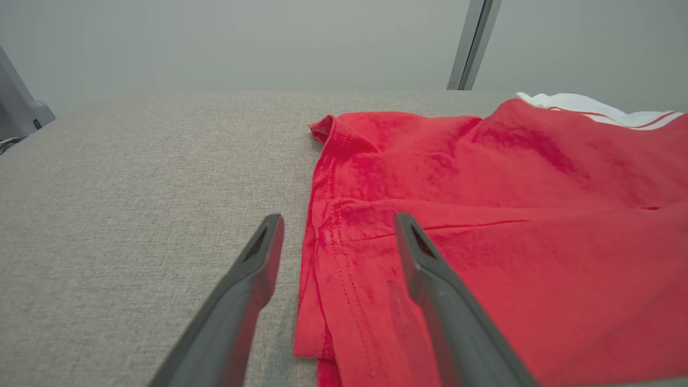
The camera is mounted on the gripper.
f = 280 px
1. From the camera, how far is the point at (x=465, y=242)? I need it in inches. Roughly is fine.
About 6 inches.
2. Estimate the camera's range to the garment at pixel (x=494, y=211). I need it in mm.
About 165 millimeters.
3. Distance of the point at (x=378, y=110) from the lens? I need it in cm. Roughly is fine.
About 29 centimeters.
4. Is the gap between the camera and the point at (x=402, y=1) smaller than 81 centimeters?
Yep.
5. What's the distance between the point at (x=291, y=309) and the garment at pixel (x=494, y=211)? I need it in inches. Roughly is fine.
About 5 inches.
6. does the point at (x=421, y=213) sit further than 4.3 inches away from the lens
Yep.
